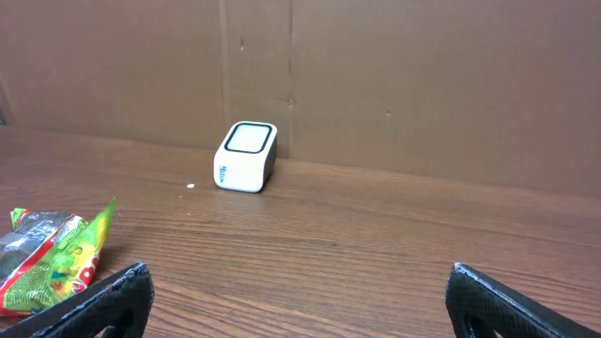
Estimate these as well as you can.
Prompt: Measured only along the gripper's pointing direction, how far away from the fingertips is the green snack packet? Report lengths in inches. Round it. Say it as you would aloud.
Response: seven inches

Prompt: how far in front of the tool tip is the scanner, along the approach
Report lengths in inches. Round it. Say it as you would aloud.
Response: sixteen inches

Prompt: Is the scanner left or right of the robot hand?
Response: left

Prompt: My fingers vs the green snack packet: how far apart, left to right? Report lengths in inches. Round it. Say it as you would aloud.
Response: ten inches to the left

